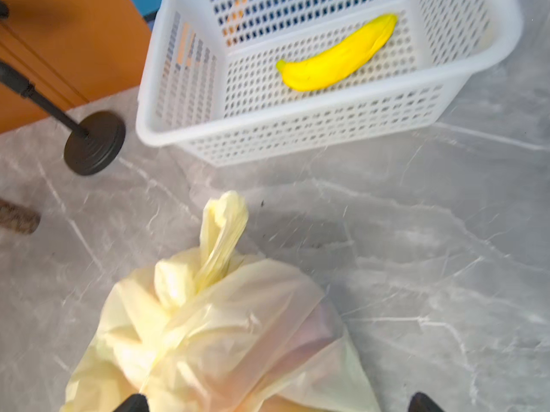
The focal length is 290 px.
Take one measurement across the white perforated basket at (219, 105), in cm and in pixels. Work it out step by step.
True size ≈ 32.7 cm
Edges: (142, 79), (466, 79)
Apparent size = 466 - 142 = 324 px
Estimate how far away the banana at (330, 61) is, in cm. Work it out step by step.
True size ≈ 13.9 cm
Edges: (283, 82), (391, 35)
Apparent size = √((391 - 283)² + (82 - 35)²) = 118 px
Depth = focal length · true size / apparent size = 290 · 13.9 / 118 = 34.2 cm
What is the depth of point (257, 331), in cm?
18.4
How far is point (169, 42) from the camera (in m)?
0.36
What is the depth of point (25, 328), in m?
0.41
